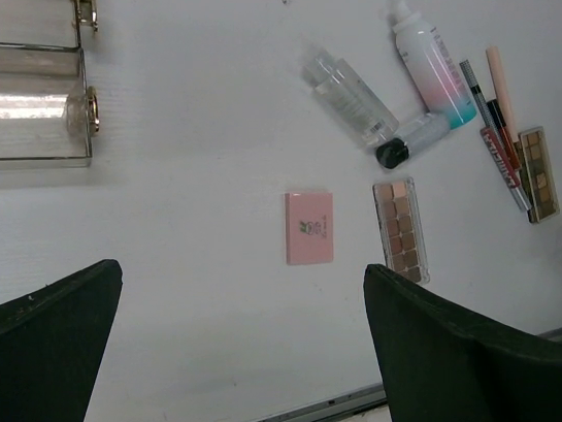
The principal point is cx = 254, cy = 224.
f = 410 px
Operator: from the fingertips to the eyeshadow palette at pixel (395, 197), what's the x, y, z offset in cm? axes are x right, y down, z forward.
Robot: 16.8, -4.8, 31.7
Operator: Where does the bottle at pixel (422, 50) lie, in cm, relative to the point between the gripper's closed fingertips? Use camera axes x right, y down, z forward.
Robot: 19.0, -20.9, 29.1
